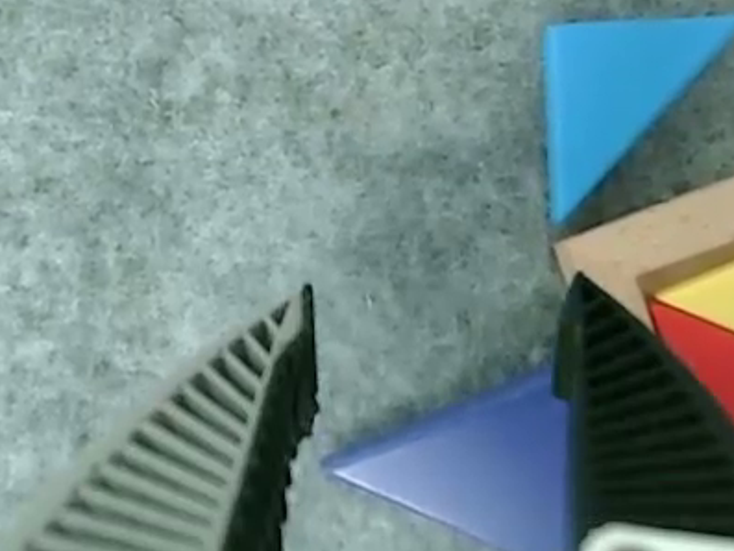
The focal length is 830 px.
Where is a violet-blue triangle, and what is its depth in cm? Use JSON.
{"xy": [474, 474], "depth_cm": 14.5}
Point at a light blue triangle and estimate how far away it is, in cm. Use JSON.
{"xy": [614, 87], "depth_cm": 14.3}
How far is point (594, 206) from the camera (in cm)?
15.4
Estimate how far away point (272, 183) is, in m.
0.161
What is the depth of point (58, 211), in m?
0.163
